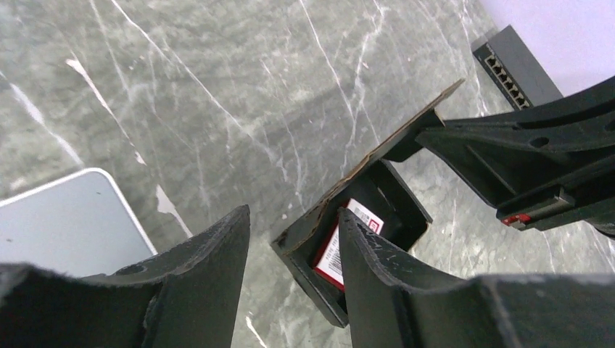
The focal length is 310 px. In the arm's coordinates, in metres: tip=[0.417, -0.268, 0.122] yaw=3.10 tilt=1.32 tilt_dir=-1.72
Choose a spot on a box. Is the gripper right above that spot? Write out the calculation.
Box: pixel (372, 184)
Spot straight below the gripper: (240, 248)
Gap right in the image ≈ 0.121 m
Gap up in the image ≈ 0.072 m
Image right, in the arm's axes = (cos(yaw), sin(yaw)) = (cos(3.10), sin(3.10)) = (-0.999, 0.042)
Image up, in the arm's axes = (-sin(yaw), cos(yaw)) = (-0.042, -0.999)
Move = gap right * image right + gap up * image up = 0.121 * (-0.999, 0.042) + 0.072 * (-0.042, -0.999) = (-0.124, -0.067) m
New position = tip + move = (0.417, -0.268) + (-0.124, -0.067) = (0.293, -0.335) m
Distance to move = sqrt((-0.124)^2 + (-0.067)^2) = 0.141 m
Lined up (within 0.02 m)? 0.141 >= 0.02, so no
